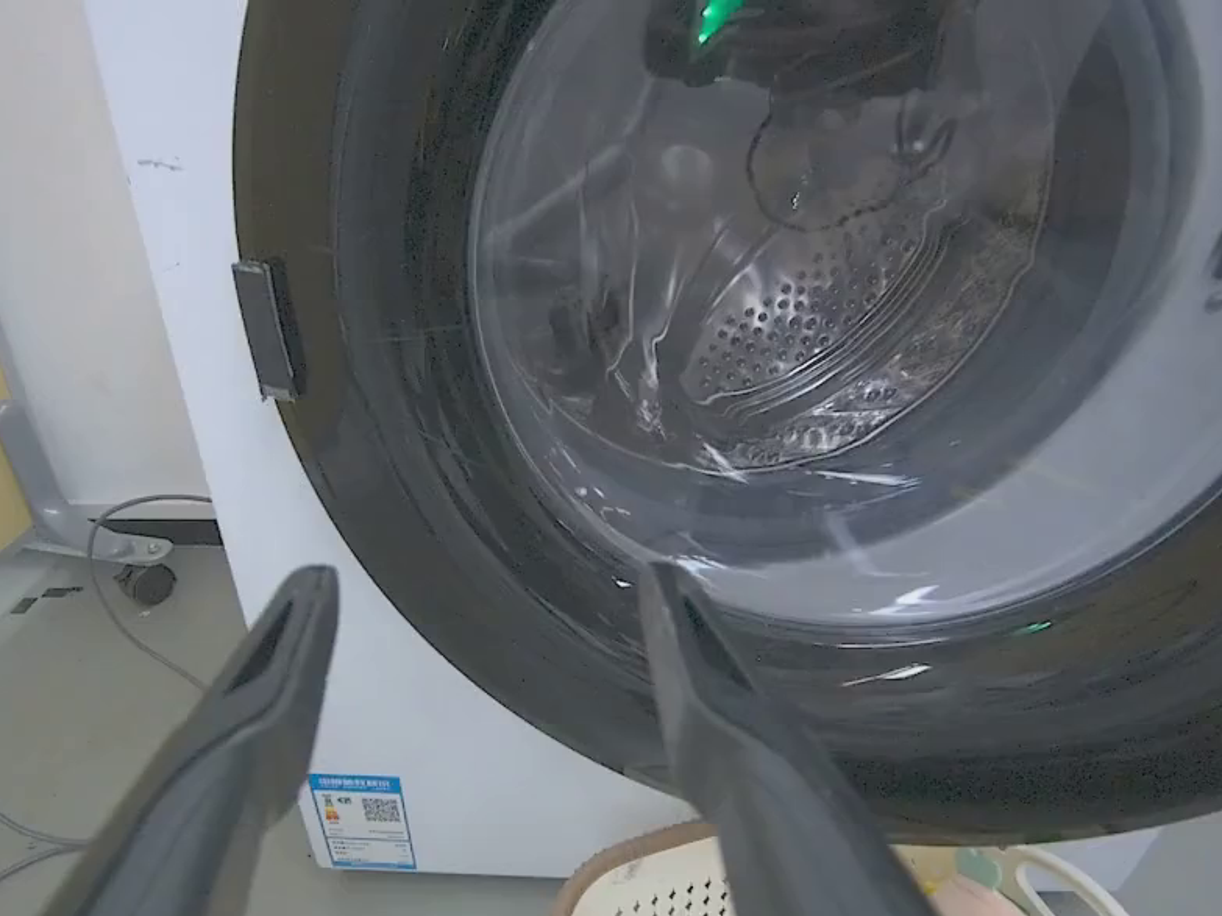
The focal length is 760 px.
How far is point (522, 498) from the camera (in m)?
0.401
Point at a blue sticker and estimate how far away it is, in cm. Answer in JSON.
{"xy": [356, 801], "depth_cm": 55.5}
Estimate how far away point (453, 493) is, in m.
0.384
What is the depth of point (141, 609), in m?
0.986
